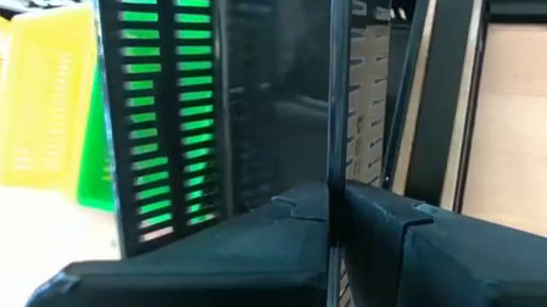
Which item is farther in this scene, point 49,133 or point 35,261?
point 35,261

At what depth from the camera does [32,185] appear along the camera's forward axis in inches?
14.43

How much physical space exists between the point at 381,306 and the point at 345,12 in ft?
0.220

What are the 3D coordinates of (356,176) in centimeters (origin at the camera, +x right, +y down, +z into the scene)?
(2.7, 0.7, 12.7)

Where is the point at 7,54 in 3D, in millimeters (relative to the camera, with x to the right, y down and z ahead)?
(-237, -89, 363)

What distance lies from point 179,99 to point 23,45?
255 millimetres

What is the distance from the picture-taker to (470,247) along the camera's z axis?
0.167 ft

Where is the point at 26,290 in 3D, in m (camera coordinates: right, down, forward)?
(-0.301, 0.167, 0.511)

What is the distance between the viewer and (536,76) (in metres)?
0.245

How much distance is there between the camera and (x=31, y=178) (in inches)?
14.61

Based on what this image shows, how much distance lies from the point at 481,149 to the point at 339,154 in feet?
0.668

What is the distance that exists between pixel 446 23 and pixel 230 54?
0.116 meters

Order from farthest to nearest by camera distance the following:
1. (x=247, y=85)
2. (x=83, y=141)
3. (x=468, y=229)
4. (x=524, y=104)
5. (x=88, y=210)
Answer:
(x=88, y=210), (x=83, y=141), (x=524, y=104), (x=247, y=85), (x=468, y=229)

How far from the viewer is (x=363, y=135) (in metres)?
0.128

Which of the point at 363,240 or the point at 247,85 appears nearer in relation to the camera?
the point at 363,240

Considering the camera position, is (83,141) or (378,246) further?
(83,141)

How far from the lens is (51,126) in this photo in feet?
1.266

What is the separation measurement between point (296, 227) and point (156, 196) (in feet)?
0.460

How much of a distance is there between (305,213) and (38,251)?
0.534 metres

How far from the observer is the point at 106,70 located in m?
0.170

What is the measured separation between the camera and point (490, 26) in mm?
264

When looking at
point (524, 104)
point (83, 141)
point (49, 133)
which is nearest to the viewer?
point (524, 104)

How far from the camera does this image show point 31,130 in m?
0.378
